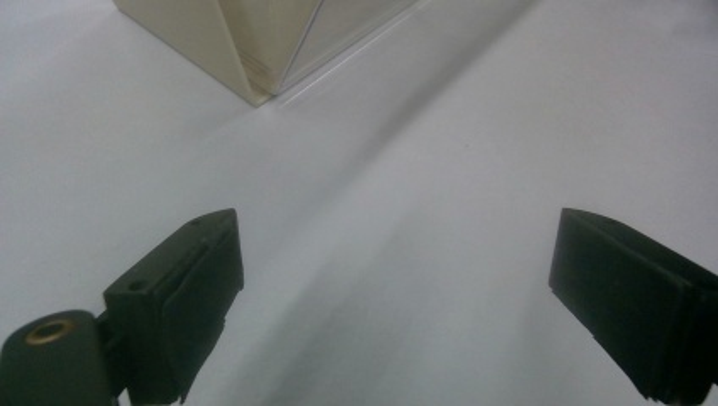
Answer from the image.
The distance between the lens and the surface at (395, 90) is 21 centimetres.
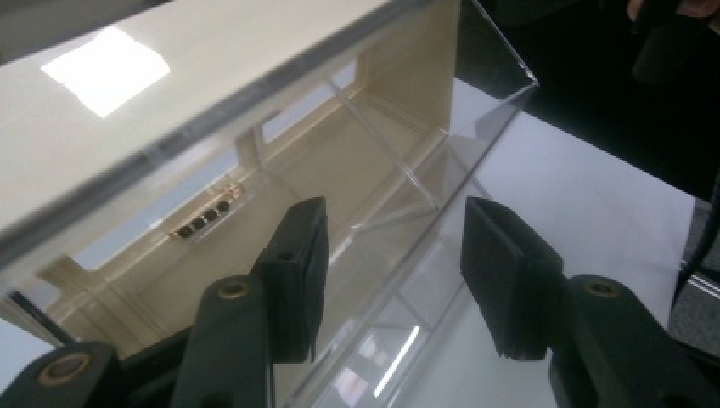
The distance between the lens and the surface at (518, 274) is 7 centimetres.
